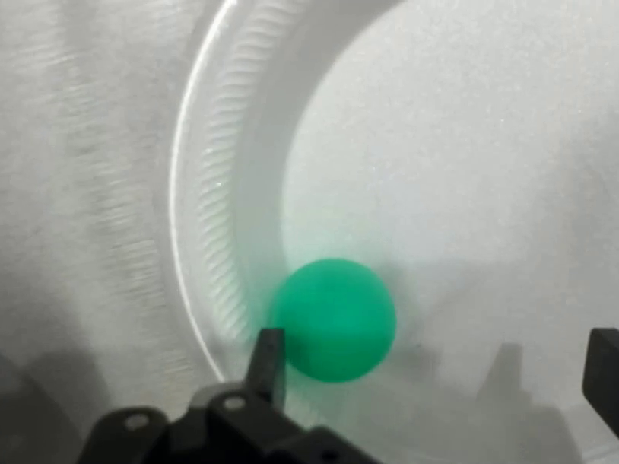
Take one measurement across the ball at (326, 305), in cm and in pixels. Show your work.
True size ≈ 4.0 cm
Endpoints: (307, 264), (360, 376)
Size in the image = √((360 - 307)² + (376 - 264)²) = 124 px
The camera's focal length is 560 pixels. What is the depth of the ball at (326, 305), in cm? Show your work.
Distance = focal length × true size / size in the image = 560 × 4.0 / 124 = 18.1 cm
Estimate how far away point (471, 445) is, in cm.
20.2
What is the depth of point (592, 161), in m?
0.19
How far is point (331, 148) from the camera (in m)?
0.19
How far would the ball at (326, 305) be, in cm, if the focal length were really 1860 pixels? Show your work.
Distance = focal length × true size / size in the image = 1860 × 4.0 / 124 = 60.0 cm
